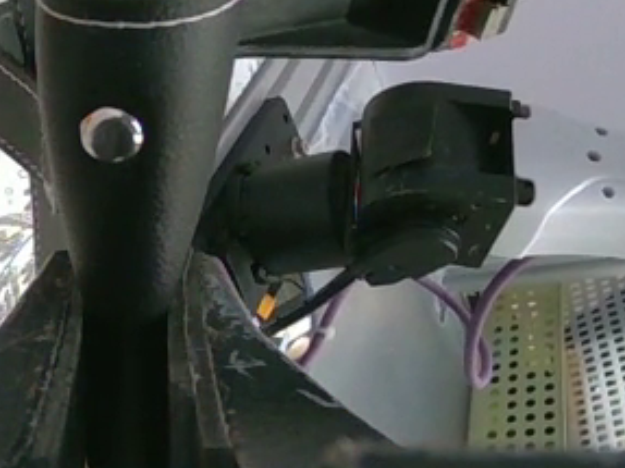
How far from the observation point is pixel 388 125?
468 mm

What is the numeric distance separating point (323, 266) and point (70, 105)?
1.360 feet

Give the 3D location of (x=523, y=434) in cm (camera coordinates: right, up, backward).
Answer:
(17.1, -16.5, -84.0)

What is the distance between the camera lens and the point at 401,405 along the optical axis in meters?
0.731

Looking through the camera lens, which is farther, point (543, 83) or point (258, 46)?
point (543, 83)

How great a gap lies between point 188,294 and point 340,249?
0.376 metres

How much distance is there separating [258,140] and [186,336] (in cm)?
45.7

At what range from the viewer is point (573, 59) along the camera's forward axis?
776 millimetres

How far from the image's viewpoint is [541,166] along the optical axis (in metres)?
0.455

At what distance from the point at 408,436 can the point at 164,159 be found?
0.657 metres

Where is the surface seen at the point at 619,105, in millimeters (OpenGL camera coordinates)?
(239, 104, -790)

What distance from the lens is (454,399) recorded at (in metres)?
0.854

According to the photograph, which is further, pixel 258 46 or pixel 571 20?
pixel 571 20

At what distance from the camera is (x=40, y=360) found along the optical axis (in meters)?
0.094

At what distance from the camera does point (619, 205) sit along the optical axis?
1.485 ft

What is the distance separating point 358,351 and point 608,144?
262mm

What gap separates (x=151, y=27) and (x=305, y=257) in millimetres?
413

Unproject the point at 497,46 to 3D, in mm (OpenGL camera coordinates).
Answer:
(146, 153, -783)

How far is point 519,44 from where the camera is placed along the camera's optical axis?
0.779 m

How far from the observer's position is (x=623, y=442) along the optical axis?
0.782 meters
